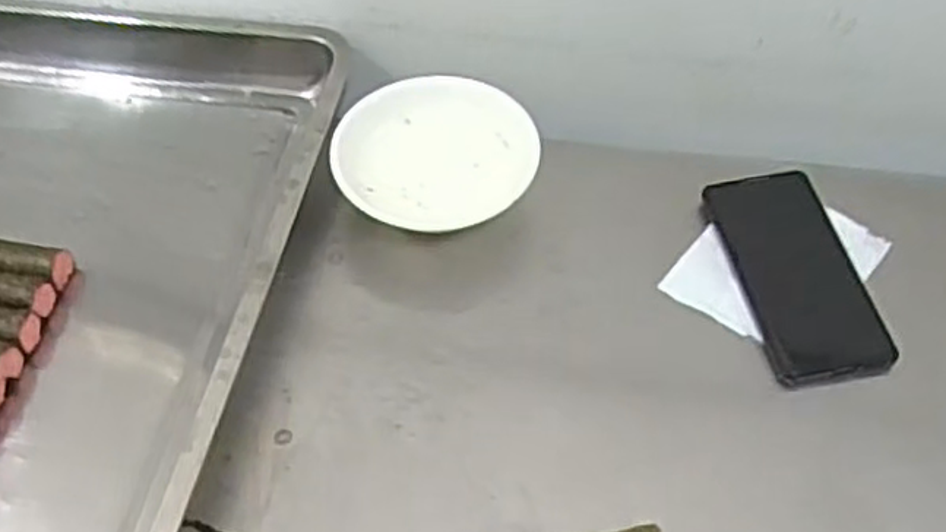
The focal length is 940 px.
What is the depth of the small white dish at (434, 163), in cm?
69.0
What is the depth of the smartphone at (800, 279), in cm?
64.3
